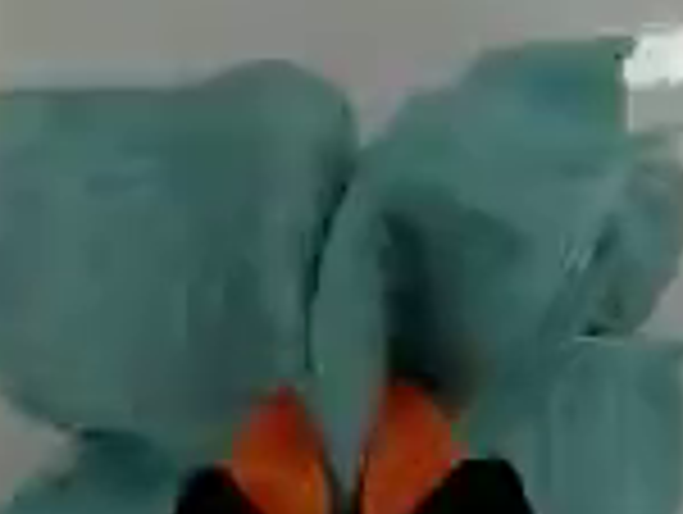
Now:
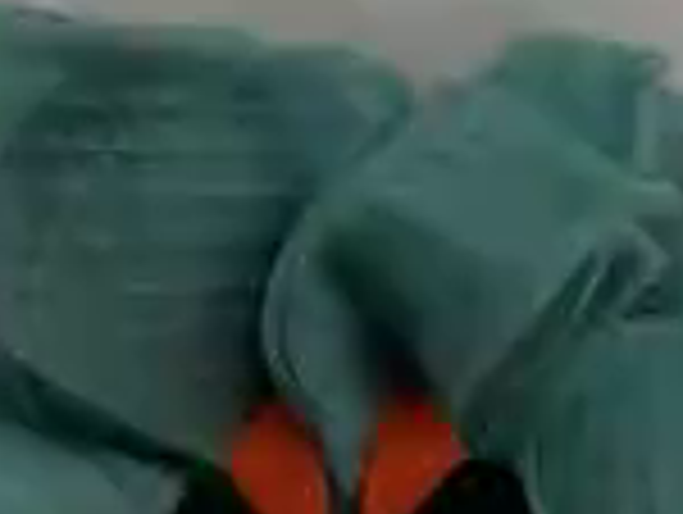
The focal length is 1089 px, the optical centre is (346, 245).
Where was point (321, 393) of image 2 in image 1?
moved
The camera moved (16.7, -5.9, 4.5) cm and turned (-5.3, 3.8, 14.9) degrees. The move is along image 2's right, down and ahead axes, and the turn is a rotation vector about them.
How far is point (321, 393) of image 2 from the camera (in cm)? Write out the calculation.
Match in image 1: it moved, so can't triangulate
Depth ≈ 14.7 cm
